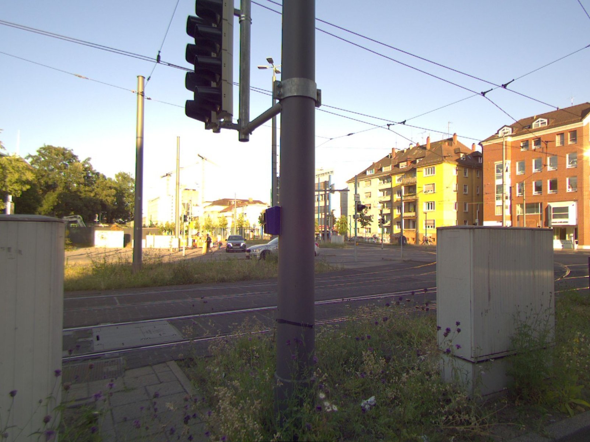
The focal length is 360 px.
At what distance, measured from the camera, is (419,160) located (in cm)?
7144

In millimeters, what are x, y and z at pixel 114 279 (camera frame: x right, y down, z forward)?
(-4852, 1508, 9659)

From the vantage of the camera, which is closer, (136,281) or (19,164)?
(136,281)

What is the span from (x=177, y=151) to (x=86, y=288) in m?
28.1

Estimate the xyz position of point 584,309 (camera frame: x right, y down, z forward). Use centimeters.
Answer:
(517, 152, 654)

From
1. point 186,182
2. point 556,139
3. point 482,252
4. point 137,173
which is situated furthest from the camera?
point 556,139

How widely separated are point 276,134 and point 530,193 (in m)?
64.1

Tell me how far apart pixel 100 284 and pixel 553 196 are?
61.2m

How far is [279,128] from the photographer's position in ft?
8.36

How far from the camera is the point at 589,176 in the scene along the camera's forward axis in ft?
180

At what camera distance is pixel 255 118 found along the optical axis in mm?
3224

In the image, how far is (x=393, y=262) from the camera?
56.1 ft

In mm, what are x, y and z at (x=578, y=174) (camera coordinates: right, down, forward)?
(38990, -6212, 50477)

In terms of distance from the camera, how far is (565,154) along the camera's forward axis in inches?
2178

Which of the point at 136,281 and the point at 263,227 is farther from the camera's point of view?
the point at 136,281

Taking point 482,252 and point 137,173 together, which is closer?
point 482,252

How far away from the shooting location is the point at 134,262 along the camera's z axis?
11625 mm

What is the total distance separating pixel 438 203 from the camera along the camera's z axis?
6756 cm

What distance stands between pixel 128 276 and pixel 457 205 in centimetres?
6970

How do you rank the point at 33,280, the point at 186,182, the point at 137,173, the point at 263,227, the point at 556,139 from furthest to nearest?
the point at 556,139 → the point at 186,182 → the point at 137,173 → the point at 33,280 → the point at 263,227

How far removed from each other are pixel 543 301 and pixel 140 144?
1177cm

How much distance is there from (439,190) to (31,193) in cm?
7842

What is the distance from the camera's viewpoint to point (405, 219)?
77498mm
